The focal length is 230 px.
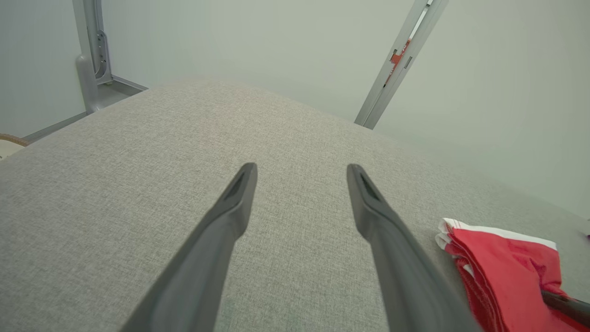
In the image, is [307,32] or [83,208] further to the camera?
[307,32]

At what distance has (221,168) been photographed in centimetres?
24.6

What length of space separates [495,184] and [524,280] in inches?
12.27

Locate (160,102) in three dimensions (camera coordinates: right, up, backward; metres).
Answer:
(-0.201, 0.082, -0.328)

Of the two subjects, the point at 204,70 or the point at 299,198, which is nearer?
the point at 299,198

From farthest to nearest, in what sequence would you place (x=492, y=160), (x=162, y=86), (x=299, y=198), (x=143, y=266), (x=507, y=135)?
(x=492, y=160) → (x=507, y=135) → (x=162, y=86) → (x=299, y=198) → (x=143, y=266)

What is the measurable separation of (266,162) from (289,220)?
0.08 metres

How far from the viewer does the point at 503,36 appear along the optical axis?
577 millimetres

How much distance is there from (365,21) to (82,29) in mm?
774

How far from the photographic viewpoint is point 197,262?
0.201 ft

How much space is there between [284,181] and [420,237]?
16.6cm

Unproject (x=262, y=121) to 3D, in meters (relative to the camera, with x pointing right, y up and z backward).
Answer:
(-0.052, 0.056, -0.347)

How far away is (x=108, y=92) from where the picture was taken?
0.91 meters

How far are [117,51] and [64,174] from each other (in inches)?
35.65

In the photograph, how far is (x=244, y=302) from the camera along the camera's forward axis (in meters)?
0.16

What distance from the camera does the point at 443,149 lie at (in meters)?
0.77

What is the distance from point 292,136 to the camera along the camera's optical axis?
335 mm

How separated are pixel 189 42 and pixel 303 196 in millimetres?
771

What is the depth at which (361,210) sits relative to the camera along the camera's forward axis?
82 mm

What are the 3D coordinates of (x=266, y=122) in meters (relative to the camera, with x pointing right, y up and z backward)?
(-0.045, 0.054, -0.348)

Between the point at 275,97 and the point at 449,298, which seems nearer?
the point at 449,298

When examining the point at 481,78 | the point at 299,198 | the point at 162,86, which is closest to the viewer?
the point at 299,198

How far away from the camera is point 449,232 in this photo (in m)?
0.23
